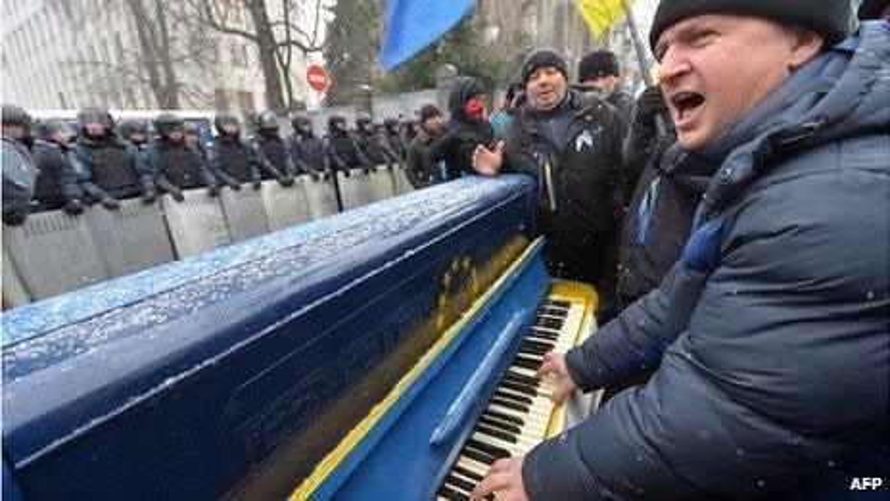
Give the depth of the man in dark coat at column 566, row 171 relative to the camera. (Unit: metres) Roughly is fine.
around 2.5 m
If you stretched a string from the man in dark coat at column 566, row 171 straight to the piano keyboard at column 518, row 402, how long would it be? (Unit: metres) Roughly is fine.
around 1.2 m
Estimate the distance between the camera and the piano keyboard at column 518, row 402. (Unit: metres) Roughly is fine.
around 1.6 m
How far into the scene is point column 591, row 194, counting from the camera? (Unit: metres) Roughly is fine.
around 2.5 m
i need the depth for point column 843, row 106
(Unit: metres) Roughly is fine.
around 0.9 m
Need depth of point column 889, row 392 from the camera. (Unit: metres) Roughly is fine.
around 0.8 m
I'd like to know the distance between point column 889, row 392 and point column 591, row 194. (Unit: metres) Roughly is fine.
around 1.7 m
